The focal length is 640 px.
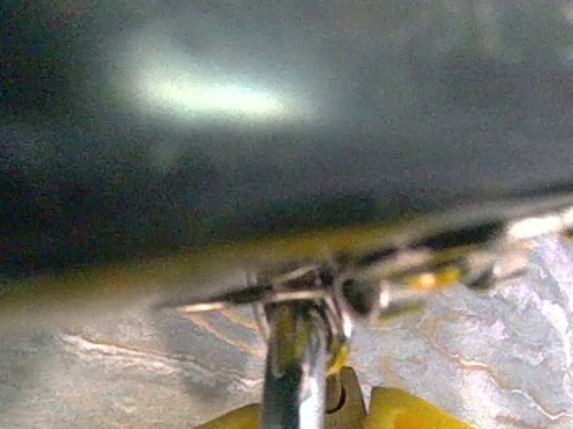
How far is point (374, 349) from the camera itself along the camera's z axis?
132 millimetres

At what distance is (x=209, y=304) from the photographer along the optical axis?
11.1 centimetres

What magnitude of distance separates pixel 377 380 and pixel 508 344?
0.047 meters

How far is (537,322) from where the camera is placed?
170 mm

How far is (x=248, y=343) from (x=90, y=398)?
29 mm

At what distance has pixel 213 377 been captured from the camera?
0.108 metres

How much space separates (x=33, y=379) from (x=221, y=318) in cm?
3.2

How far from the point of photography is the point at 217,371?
0.109 metres

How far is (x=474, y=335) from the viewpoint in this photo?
5.98 inches

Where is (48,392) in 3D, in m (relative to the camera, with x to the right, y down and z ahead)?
(-0.034, 0.025, 0.092)

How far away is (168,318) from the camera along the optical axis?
105 mm

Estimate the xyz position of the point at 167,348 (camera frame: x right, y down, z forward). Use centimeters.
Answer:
(-1.9, 2.1, 10.4)

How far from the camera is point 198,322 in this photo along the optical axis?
10.9 cm

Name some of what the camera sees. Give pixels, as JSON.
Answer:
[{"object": "silver shackle", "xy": [296, 424]}]
